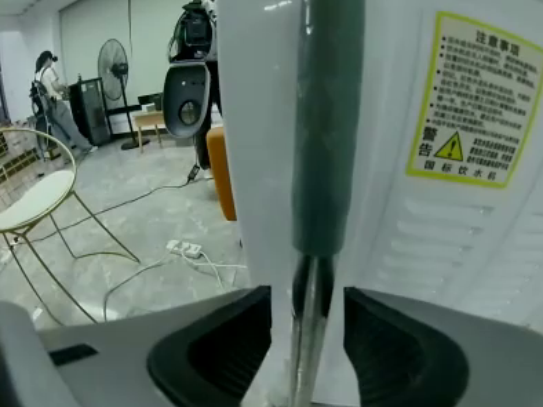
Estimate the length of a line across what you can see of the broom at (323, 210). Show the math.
Real size: about 2.5 cm
Edge pixels: (292, 208), (347, 212)
Apparent size = sqrt((347 - 292)^2 + (212 - 208)^2) = 55 px
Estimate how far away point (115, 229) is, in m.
1.01
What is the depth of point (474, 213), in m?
0.10
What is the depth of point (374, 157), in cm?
11.3
